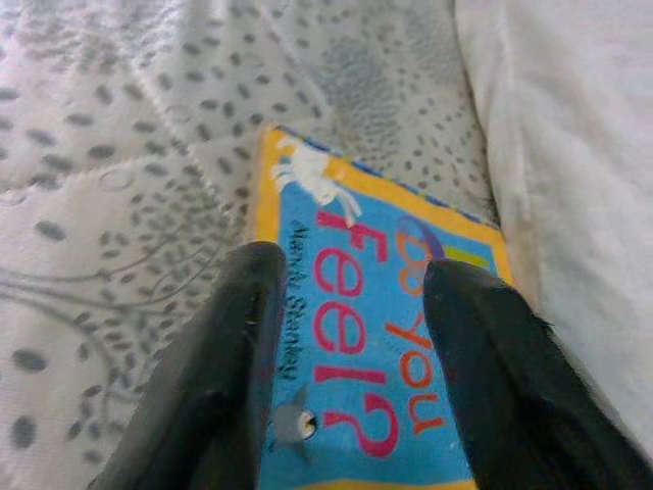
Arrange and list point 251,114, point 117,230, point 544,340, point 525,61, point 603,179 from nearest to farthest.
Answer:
point 544,340, point 117,230, point 251,114, point 603,179, point 525,61

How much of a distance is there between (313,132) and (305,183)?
0.034m

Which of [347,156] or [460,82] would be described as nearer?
[347,156]

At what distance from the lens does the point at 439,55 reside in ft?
1.062

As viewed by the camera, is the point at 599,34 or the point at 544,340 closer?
the point at 544,340

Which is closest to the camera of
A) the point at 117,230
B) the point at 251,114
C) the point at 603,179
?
the point at 117,230

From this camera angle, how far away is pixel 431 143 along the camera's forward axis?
0.269 m

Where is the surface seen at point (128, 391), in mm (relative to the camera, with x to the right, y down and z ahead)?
(-61, 45, 126)

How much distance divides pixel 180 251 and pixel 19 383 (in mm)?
60

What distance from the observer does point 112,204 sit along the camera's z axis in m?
0.145

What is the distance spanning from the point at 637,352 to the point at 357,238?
0.469 feet

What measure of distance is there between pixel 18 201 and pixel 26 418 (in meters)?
0.065

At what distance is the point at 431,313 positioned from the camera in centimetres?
10.3

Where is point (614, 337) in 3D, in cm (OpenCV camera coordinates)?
(14.2, 4.7, 20.5)

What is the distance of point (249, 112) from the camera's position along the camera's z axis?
195 mm

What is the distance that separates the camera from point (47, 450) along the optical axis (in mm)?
111

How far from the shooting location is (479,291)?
78 mm

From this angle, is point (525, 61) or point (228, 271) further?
point (525, 61)

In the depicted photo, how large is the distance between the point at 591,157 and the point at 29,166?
27.8 cm

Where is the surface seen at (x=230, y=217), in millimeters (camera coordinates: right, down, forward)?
(-40, -10, 167)

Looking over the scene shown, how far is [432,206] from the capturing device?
24.5cm

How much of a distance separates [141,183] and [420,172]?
0.160m

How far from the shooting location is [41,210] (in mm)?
132
